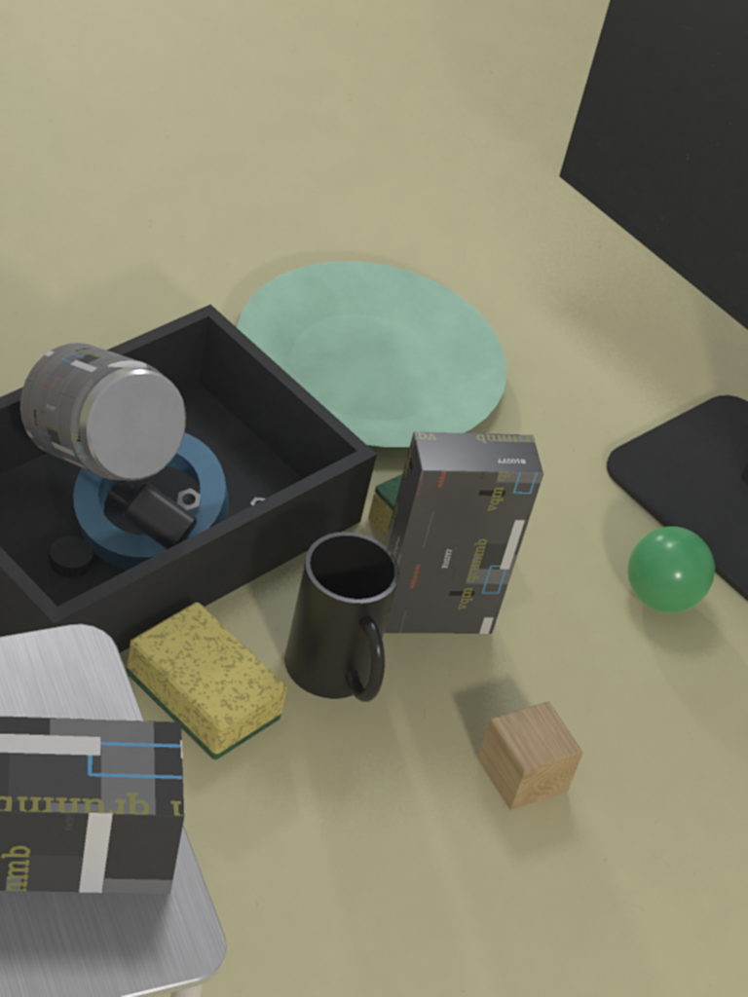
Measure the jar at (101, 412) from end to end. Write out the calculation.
Real size: about 12.6 cm
Edge pixels: (23, 385), (181, 440)
Size in the image = sqrt((181 - 23)^2 + (440 - 385)^2) = 167 px
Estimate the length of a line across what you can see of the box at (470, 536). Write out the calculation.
Real size: about 9.5 cm
Edge pixels: (391, 516), (518, 549)
Size in the image = sqrt((518 - 391)^2 + (549 - 516)^2) = 131 px
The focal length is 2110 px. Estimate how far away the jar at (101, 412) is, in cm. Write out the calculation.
Distance = focal length * real size / size in the image = 2110 * 12.6 / 167 = 159.2 cm
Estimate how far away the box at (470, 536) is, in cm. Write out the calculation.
Distance = focal length * real size / size in the image = 2110 * 9.5 / 131 = 153.0 cm
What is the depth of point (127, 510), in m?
1.514
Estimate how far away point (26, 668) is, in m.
1.303
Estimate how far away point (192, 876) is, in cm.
121.8
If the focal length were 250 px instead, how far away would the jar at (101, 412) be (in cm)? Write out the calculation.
Distance = focal length * real size / size in the image = 250 * 12.6 / 167 = 18.9 cm
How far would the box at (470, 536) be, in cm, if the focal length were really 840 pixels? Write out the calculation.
Distance = focal length * real size / size in the image = 840 * 9.5 / 131 = 60.9 cm
